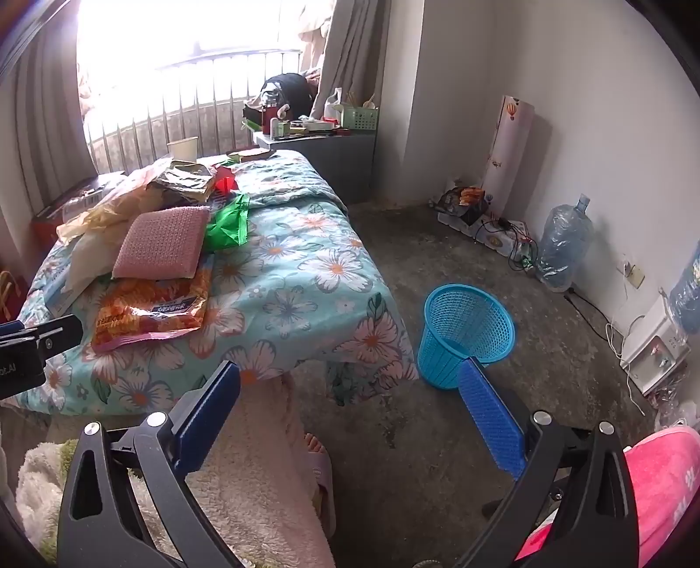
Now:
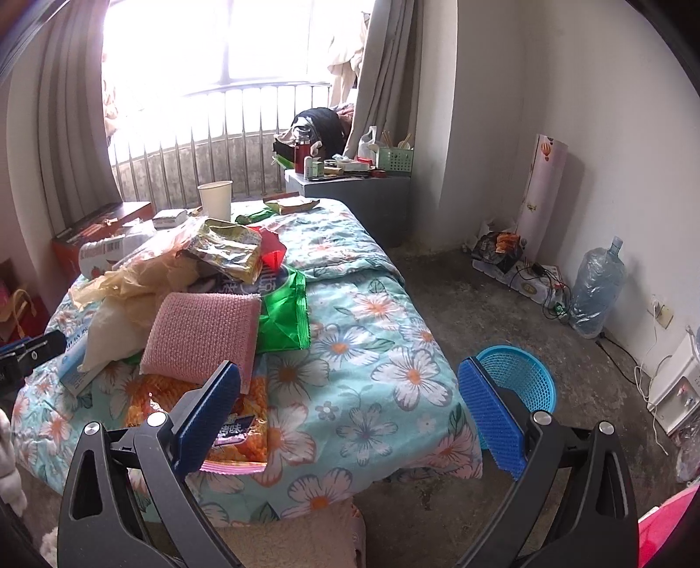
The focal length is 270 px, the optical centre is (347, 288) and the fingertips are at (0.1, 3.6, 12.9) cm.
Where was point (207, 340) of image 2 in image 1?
[165, 239]
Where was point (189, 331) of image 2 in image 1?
[152, 236]
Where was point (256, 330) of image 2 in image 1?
[204, 231]
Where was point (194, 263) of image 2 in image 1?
[160, 192]
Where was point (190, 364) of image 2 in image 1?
[150, 259]
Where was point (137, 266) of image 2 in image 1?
[114, 200]
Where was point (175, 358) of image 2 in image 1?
[139, 257]
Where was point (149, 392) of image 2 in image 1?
[118, 295]
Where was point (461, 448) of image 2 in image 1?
[386, 339]
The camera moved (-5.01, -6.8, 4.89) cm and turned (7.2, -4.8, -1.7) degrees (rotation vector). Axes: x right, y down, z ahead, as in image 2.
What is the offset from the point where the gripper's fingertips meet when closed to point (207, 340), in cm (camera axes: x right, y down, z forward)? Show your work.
Same point in image 1: (165, 239)
Lens distortion: too large to triangulate
Depth ~ 19.8 cm
Right of the camera ~ -11.5 cm
Down from the camera ~ 4.2 cm
Offset = (right, down, depth) - fingertips = (-11.5, 4.2, 19.8) - (0.1, 3.6, 12.9) = (-11.6, 0.6, 6.9) cm
Would closing now pinch that exact spot? no
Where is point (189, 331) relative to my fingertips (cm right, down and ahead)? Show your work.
Same point in image 1: (152, 236)
Lens distortion: too large to triangulate
Depth ~ 20.0 cm
Right of the camera ~ -13.5 cm
Down from the camera ~ 3.7 cm
Offset = (right, down, depth) - fingertips = (-13.5, 3.7, 20.0) - (0.1, 3.6, 12.9) = (-13.6, 0.1, 7.1) cm
Would closing now pinch that exact spot? no
